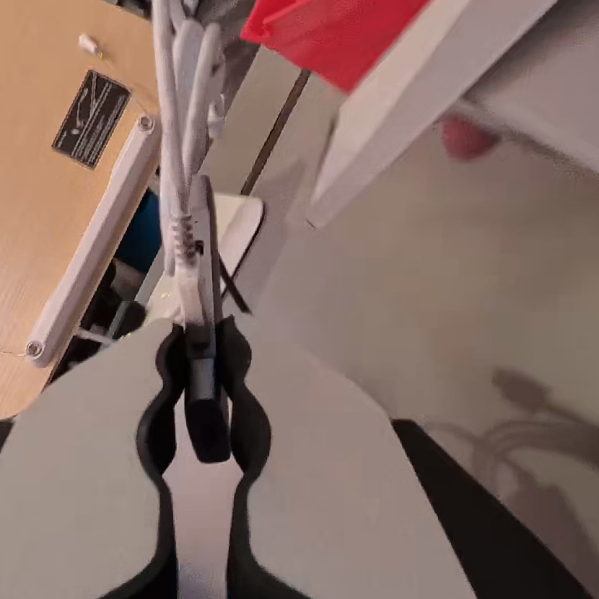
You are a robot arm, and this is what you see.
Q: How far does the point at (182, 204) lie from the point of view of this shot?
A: 4.7 inches
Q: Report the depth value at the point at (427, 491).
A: 3.2 inches
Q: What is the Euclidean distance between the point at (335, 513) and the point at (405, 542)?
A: 0.4 inches
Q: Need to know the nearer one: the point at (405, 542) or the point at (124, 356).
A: the point at (405, 542)
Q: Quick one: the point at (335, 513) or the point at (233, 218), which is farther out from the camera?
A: the point at (233, 218)
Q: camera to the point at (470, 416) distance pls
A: 10.7 inches
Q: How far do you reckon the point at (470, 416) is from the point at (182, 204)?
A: 7.7 inches
